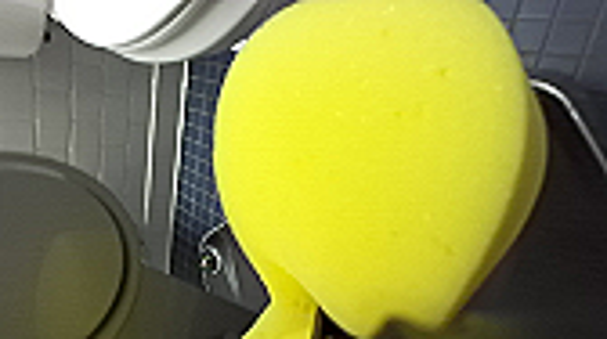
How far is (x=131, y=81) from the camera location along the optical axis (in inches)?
37.55

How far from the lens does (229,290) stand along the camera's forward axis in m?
0.595

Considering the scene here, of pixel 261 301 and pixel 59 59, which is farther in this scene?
pixel 59 59

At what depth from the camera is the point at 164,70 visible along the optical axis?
0.939m

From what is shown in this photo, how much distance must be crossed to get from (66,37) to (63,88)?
0.131 metres

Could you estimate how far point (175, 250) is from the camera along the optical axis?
1.116 m

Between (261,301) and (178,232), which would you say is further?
(178,232)

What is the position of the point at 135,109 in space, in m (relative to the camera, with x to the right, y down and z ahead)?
(-0.504, -0.198, 0.995)

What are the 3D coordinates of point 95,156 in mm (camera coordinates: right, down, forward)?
(-612, -48, 965)

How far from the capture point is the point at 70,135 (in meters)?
0.893

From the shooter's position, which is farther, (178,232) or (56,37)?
(178,232)

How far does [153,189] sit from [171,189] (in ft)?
0.204

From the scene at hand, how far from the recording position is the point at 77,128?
2.948ft

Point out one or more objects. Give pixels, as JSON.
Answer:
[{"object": "sponge", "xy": [381, 153]}]

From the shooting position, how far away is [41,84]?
31.50 inches

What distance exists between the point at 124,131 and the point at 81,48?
260 mm

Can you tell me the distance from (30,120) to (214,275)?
0.655 meters

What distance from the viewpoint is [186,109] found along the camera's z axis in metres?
0.988
